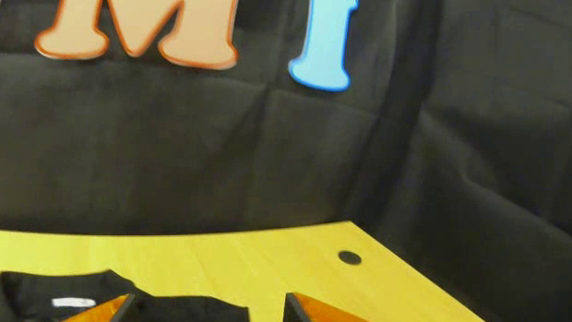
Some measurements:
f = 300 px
Let me know the depth of the wooden table @ (x=214, y=262). [centimetres] Number only.
45.5
Guess how far pixel (x=103, y=209) is from the lens. [centimetres] Number only.
42.1
Tell me how far into the scene pixel (x=250, y=172) sits, measured from the camera. [centimetres] Number only.
58.6
Give me the range from the camera to pixel (x=258, y=313). [centimetres] Number only.
36.4
